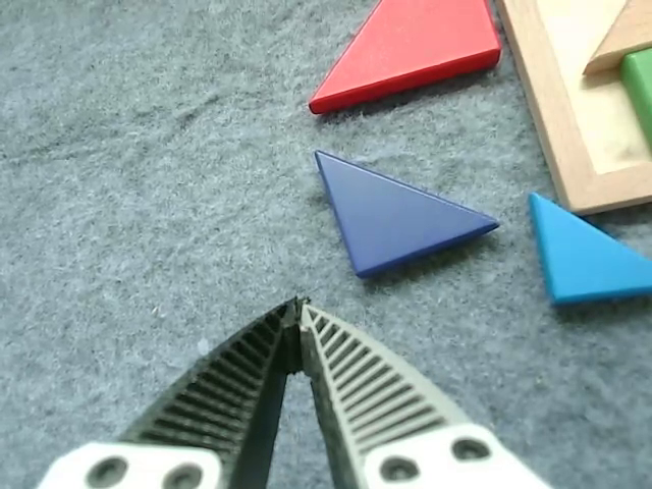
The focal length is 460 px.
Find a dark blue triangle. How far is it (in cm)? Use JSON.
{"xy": [398, 219], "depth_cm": 14.6}
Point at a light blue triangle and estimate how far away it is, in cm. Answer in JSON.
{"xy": [582, 254], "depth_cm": 13.1}
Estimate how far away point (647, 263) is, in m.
0.126
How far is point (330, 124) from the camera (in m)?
0.171
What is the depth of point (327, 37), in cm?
18.2
